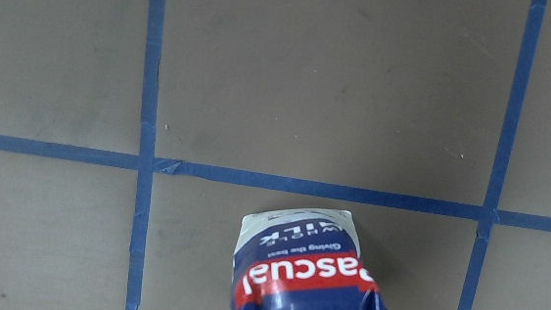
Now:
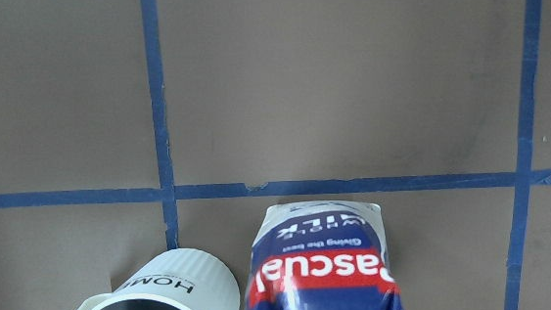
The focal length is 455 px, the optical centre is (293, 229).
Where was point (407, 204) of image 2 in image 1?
[28, 169]
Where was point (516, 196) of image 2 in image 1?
[139, 180]
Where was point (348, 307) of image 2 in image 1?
moved
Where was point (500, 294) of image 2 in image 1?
[123, 280]
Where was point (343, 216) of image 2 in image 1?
moved
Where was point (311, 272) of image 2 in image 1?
moved
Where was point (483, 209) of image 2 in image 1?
[106, 188]
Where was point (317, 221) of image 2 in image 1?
moved
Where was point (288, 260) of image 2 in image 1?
moved
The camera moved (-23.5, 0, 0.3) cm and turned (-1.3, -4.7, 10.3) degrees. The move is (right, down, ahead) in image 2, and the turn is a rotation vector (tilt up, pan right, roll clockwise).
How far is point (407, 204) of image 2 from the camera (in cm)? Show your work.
In image 1: (28, 169)
Lens distortion: small
With the camera's turn undone = (28, 169) rotated by (1.3, 4.7, -10.3) degrees = (68, 205)
Parallax in x = 68 - 407 = -339 px
Pixels from centre = 68 - 293 = -225 px
Depth = (focal length * move right - pixels from centre * move ahead) / parallax = (455 * (-23.5) - (-225) * 0.3) / (-339) = (-10692.5 - (-67.5)) / (-339) = -10625 / (-339) = 31.3 cm
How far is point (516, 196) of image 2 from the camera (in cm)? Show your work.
In image 1: (139, 180)
Lens distortion: small
With the camera's turn undone = (139, 180) rotated by (1.3, 4.7, -10.3) degrees = (172, 195)
Parallax in x = 172 - 516 = -344 px
Pixels from centre = 172 - 293 = -121 px
Depth = (focal length * move right - pixels from centre * move ahead) / parallax = (455 * (-23.5) - (-121) * 0.3) / (-344) = (-10692.5 - (-36.3)) / (-344) = -10656.2 / (-344) = 31.0 cm
